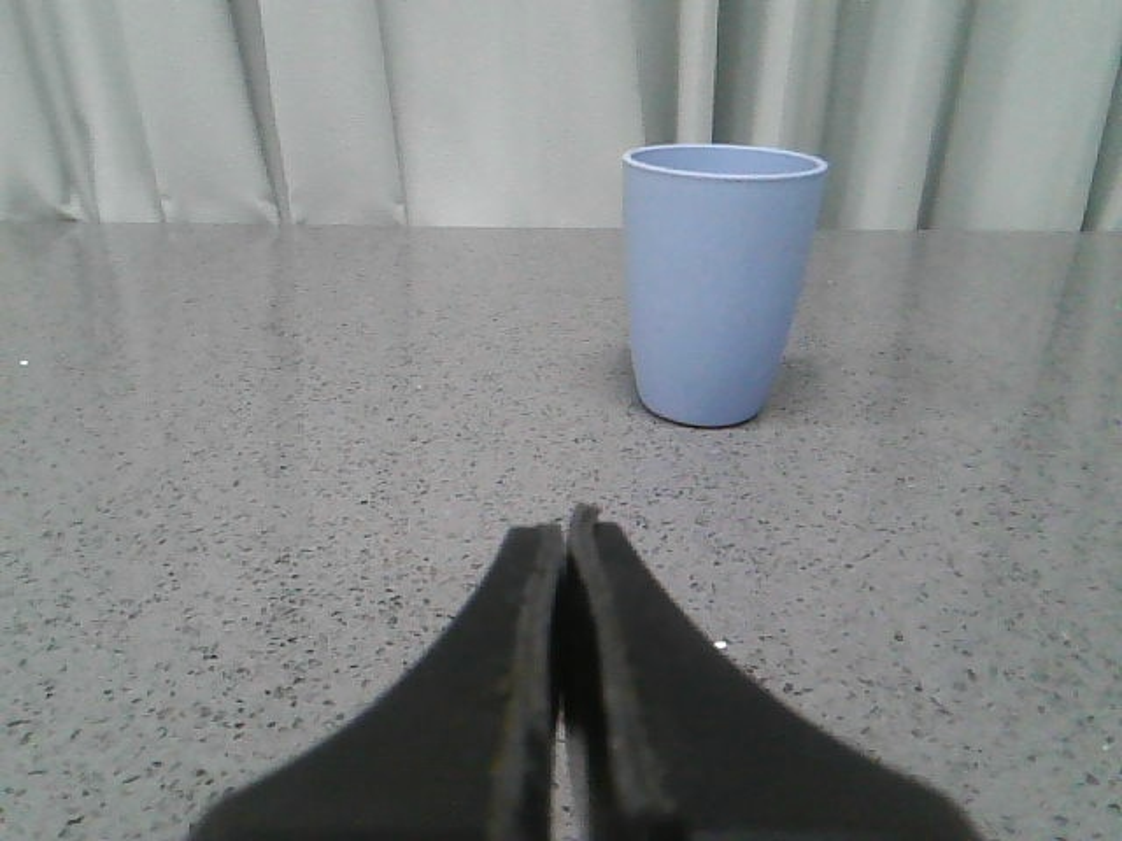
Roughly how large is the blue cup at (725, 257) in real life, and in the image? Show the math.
True span ≈ 12.0 cm
Edges: (725, 146), (725, 424)
Apparent span = 424 − 146 = 278 px
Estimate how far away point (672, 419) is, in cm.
36.0
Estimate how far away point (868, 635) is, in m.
0.239
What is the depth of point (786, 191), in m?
0.307
